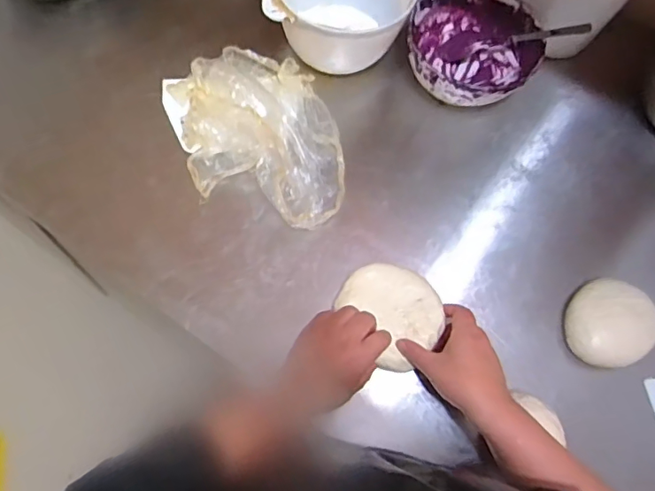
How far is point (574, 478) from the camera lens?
18.44 inches

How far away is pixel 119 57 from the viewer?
30.79 inches

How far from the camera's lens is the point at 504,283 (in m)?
0.668

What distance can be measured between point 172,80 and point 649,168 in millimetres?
687

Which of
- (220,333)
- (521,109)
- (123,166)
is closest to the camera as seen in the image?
(220,333)

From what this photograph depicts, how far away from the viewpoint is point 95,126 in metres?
0.717

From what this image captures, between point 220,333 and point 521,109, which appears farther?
point 521,109

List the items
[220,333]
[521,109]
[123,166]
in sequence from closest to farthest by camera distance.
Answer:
[220,333] < [123,166] < [521,109]

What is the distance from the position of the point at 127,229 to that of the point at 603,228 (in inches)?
24.87

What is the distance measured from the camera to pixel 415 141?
0.758 metres

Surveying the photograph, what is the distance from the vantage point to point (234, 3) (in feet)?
2.568

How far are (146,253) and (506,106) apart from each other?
551 millimetres

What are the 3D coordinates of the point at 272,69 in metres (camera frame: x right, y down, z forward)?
(-0.080, -0.249, 0.731)

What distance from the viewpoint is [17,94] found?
2.432 ft

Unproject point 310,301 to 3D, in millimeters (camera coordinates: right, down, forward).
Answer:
(-22, 69, 632)

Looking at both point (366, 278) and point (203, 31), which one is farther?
point (203, 31)

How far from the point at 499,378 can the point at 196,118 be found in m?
0.466

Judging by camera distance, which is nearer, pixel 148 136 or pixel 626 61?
pixel 148 136

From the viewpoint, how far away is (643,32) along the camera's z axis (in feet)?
2.696

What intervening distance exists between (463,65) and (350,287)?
0.406 meters

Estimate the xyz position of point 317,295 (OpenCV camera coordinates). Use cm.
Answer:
(-1.4, 6.2, 63.5)

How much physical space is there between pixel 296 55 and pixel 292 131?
151 mm

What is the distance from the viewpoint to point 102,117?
2.379 ft
